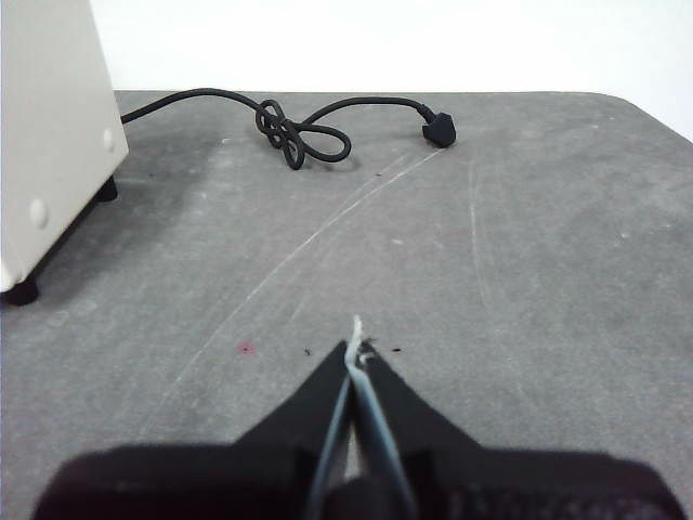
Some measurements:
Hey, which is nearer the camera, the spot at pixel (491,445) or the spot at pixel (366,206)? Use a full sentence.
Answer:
In the depth comparison of the spot at pixel (491,445) and the spot at pixel (366,206), the closer one is the spot at pixel (491,445).
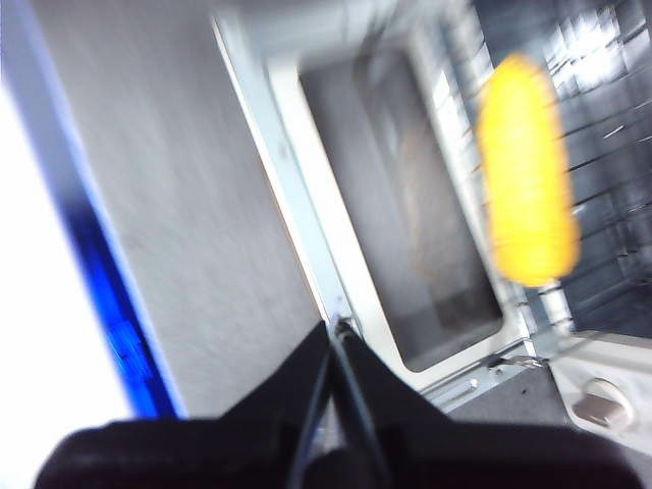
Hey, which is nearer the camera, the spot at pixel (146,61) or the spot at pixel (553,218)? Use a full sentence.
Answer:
In the depth comparison of the spot at pixel (146,61) and the spot at pixel (553,218), the closer one is the spot at pixel (553,218).
